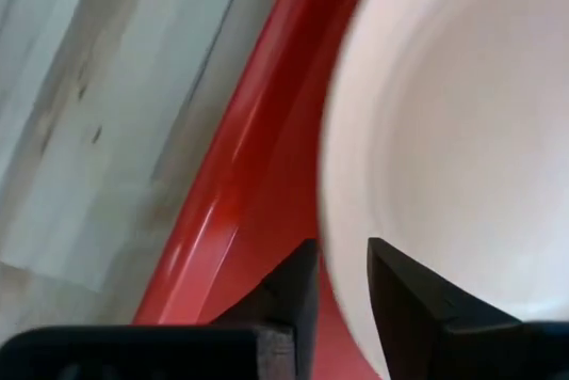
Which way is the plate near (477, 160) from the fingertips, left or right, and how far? 2.6 inches right
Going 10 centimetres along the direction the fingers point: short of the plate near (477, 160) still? no
